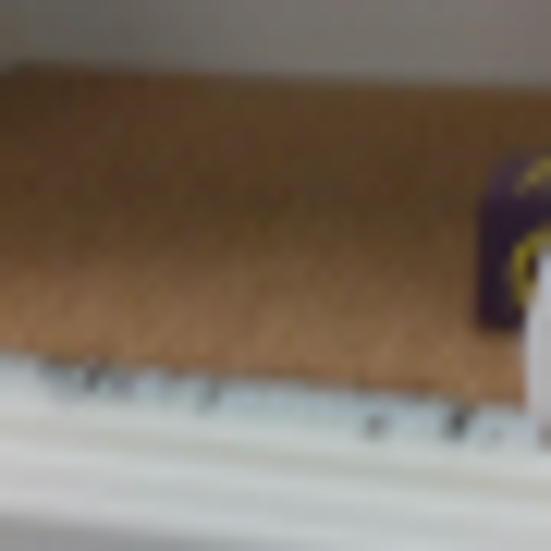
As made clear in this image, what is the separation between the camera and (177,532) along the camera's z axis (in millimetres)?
239

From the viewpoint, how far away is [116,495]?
24.7cm

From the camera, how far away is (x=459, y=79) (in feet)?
1.68

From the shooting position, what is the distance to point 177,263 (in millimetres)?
328

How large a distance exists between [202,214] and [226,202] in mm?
12

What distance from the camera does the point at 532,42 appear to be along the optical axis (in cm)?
49.0

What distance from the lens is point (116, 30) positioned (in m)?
0.55

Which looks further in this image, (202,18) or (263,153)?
(202,18)

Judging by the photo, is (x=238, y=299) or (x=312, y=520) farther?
(x=238, y=299)

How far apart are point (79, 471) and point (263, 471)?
3.7 centimetres

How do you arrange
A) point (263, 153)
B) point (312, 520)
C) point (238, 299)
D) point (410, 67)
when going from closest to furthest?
point (312, 520)
point (238, 299)
point (263, 153)
point (410, 67)

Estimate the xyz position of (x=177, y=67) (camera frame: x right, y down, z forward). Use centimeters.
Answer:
(-4.1, -8.6, 54.4)

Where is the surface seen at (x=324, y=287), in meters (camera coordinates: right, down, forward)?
(0.012, 0.003, 0.310)

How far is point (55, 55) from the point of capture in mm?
565

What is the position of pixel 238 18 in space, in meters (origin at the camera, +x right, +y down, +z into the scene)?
(-0.015, -0.103, 0.529)

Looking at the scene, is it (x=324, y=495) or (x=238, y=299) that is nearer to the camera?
(x=324, y=495)

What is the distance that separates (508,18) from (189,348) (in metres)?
0.26

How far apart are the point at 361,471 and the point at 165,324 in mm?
66

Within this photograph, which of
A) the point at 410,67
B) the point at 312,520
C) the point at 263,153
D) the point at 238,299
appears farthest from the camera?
the point at 410,67

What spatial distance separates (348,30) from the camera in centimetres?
52.0

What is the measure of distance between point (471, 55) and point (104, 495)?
0.30 m

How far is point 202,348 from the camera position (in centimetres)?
28.0
